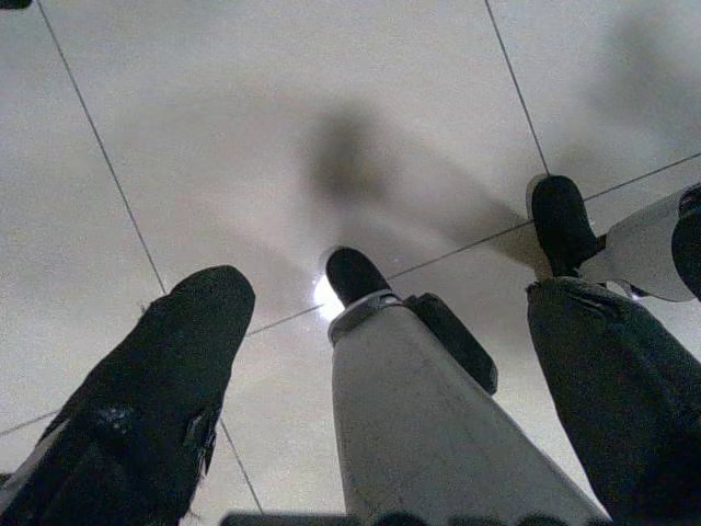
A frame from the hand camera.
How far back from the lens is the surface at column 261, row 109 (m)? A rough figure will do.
0.60 meters
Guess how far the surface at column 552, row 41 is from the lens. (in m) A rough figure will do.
0.61 meters
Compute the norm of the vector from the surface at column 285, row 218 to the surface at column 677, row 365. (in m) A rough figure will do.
0.57 meters
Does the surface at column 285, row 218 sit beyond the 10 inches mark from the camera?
yes
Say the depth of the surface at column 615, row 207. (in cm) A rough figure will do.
63 centimeters
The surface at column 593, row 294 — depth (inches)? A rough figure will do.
3 inches
